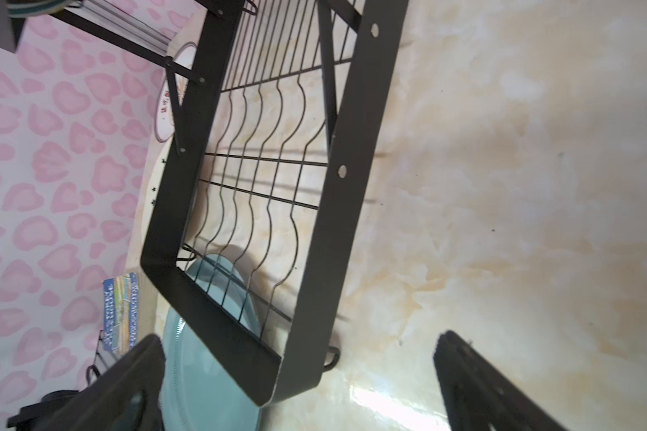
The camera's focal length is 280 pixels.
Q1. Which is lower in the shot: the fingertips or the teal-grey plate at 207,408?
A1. the teal-grey plate at 207,408

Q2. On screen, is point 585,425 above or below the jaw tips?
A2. below

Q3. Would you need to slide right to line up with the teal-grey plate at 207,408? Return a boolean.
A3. false

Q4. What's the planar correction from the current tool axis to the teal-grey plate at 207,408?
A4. 9.9 cm to the left and 26.8 cm down

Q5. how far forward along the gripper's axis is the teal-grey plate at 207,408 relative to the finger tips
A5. 12.1 cm

